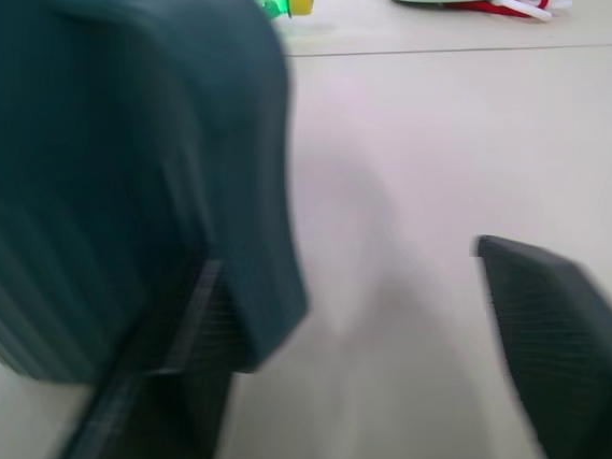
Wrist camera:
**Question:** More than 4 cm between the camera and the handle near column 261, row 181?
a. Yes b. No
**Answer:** a.

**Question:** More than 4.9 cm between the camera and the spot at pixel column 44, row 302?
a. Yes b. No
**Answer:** a.

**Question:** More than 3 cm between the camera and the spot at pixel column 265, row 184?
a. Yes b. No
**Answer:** a.

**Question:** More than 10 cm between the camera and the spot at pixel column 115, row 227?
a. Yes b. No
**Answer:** b.

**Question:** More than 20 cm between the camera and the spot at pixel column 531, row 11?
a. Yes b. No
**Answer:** a.

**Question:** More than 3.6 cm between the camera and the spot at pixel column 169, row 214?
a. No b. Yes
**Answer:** b.

